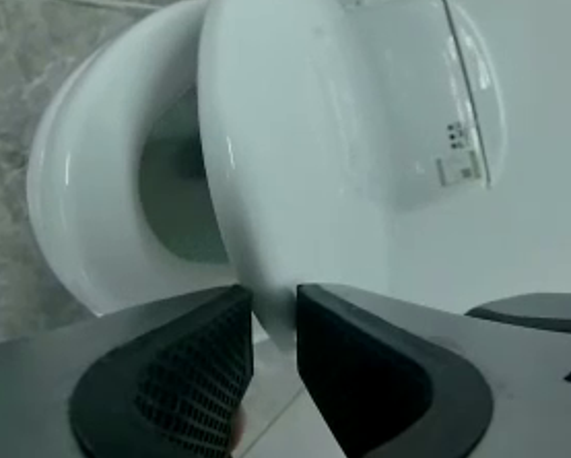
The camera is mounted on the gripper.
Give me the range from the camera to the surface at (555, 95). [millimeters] Close to 576 mm.
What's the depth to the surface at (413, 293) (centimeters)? The depth is 100 cm.
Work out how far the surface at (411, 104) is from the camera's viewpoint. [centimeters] Around 49 cm.
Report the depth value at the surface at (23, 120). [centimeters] Estimated at 41 cm.
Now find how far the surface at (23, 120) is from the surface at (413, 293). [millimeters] Roughly 1102 mm.
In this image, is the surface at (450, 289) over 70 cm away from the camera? yes
